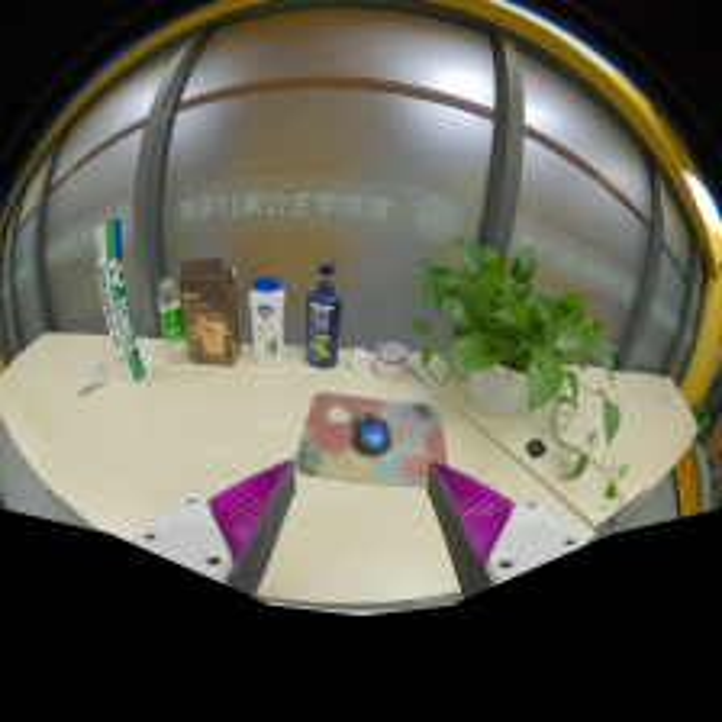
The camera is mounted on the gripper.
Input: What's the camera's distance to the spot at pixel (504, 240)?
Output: 62.3cm or so.
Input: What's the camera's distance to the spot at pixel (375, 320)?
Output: 81.8cm or so.
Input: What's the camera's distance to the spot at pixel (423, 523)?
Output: 35.2cm or so.
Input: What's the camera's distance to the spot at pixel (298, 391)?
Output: 58.2cm or so.
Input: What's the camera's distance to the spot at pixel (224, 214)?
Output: 62.1cm or so.
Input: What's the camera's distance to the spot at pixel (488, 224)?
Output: 64.0cm or so.
